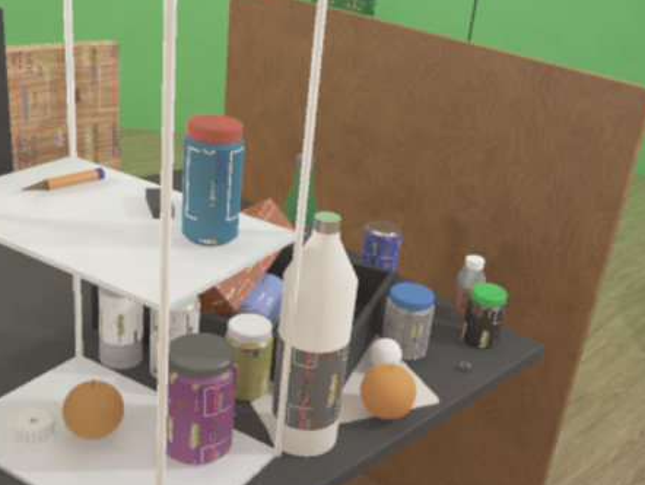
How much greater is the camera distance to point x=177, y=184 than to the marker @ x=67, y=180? With the marker @ x=67, y=180 set to zero depth, point x=177, y=184 sits at 90.6 cm.
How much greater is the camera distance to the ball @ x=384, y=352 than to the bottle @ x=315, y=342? With the bottle @ x=315, y=342 set to zero depth, the ball @ x=384, y=352 sits at 24.3 cm.
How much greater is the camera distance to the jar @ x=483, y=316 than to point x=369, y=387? With point x=369, y=387 set to zero depth, the jar @ x=483, y=316 sits at 20.2 cm.
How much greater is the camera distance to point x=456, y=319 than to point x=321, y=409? With point x=321, y=409 set to zero depth, point x=456, y=319 sits at 39.2 cm.
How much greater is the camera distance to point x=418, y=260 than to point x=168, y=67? With point x=168, y=67 set to zero depth, point x=418, y=260 sits at 104.1 cm.
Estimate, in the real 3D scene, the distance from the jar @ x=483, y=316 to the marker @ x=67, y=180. A straight line from the jar @ x=483, y=316 to the marker @ x=67, y=180 would be 67.7 cm long.
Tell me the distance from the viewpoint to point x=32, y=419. Point x=32, y=419 sits 100.0 cm from the camera.
